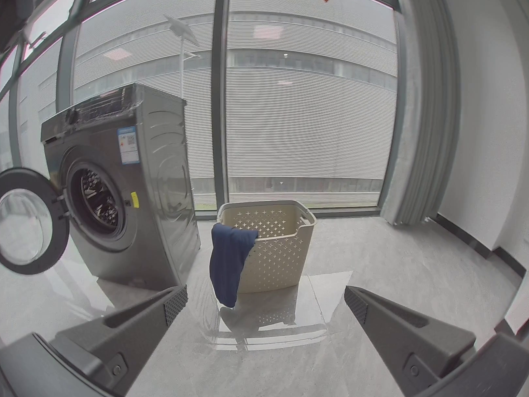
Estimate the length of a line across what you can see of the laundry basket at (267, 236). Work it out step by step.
True size ≈ 41.2 cm
Endpoints: (265, 201), (271, 289)
Size in pixels = √((271 - 265)² + (289 - 201)²) = 88 px
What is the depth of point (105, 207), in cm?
66.4
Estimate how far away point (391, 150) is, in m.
1.247
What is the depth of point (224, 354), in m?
0.455
